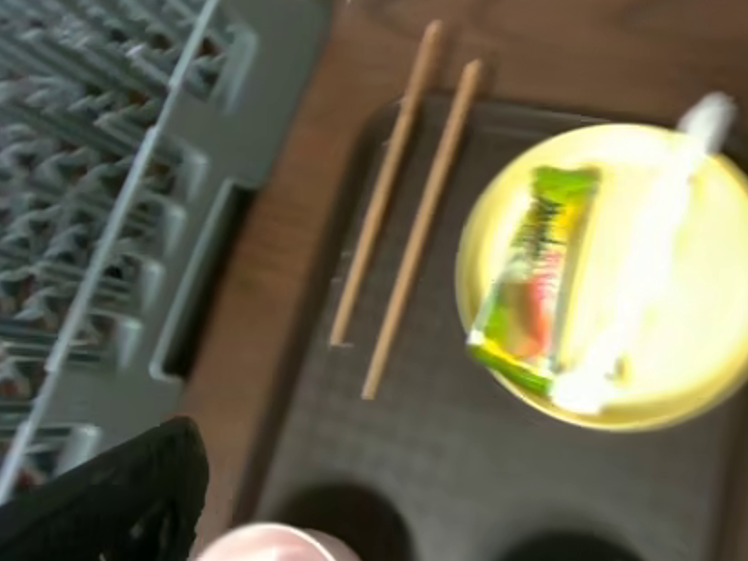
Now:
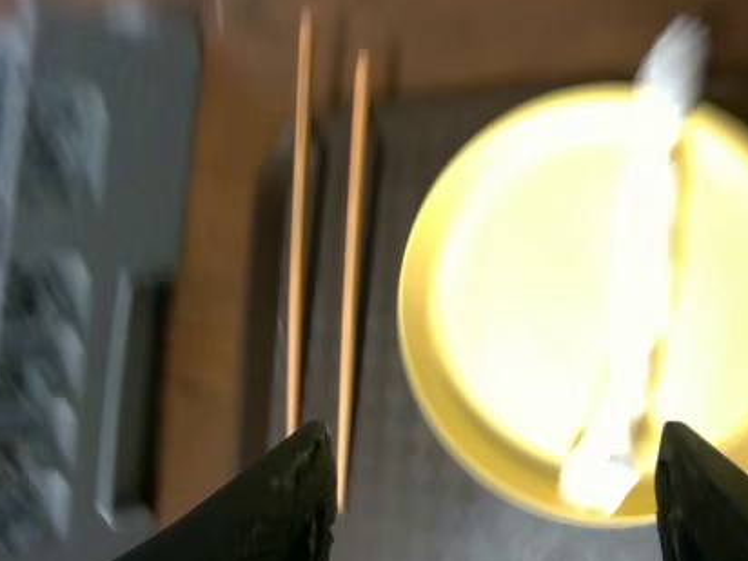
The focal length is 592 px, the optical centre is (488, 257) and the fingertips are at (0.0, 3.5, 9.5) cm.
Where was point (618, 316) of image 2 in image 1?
[624, 283]
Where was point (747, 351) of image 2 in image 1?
[714, 325]
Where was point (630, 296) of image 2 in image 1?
[637, 272]
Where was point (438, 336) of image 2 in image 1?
[486, 276]
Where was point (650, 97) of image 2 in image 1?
[684, 140]
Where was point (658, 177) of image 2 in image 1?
[677, 194]
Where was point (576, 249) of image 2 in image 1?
[604, 233]
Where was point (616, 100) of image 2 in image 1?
[659, 136]
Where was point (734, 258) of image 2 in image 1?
[718, 261]
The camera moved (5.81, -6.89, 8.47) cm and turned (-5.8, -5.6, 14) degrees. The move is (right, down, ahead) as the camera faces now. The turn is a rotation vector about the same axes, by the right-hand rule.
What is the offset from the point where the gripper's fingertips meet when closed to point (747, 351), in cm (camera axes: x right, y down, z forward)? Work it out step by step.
Same point in image 1: (714, 325)
Lens distortion: small
With the camera's turn undone = (714, 325) rotated by (5.8, 5.6, -14) degrees = (785, 201)
Parallax in y = 201 - 351 = -150 px
Pixels from centre = 201 - 257 = -56 px
Depth = (focal length * move down - pixels from centre * move ahead) / parallax = (592 * (-6.89) - (-56) * 8.47) / (-150) = (-4078.88 - (-474.32)) / (-150) = -3604.56 / (-150) = 24.0 cm
Right of the camera = (x - centre x) * depth / focal length = (747 - 488) * 24.0 / 592 = 10.5 cm
Down from the camera = (y - centre y) * depth / focal length = (351 - 257) * 24.0 / 592 = 3.8 cm
Offset = (right, down, depth) - fingertips = (10.5, 3.8, 24.0) - (0.0, 3.5, 9.5) = (10.5, 0.3, 14.5) cm
Between the fingers? no
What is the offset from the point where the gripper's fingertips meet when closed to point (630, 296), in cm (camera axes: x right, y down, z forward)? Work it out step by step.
Same point in image 1: (637, 272)
Lens distortion: small
With the camera's turn undone = (637, 272) rotated by (5.8, 5.6, -14) degrees = (693, 167)
Parallax in y = 167 - 296 = -129 px
Pixels from centre = 167 - 257 = -90 px
Depth = (focal length * move down - pixels from centre * move ahead) / parallax = (592 * (-6.89) - (-90) * 8.47) / (-129) = (-4078.88 - (-762.3)) / (-129) = -3316.58 / (-129) = 25.7 cm
Right of the camera = (x - centre x) * depth / focal length = (630 - 488) * 25.7 / 592 = 6.2 cm
Down from the camera = (y - centre y) * depth / focal length = (296 - 257) * 25.7 / 592 = 1.7 cm
Offset = (right, down, depth) - fingertips = (6.2, 1.7, 25.7) - (0.0, 3.5, 9.5) = (6.2, -1.8, 16.2) cm
Between the fingers? no
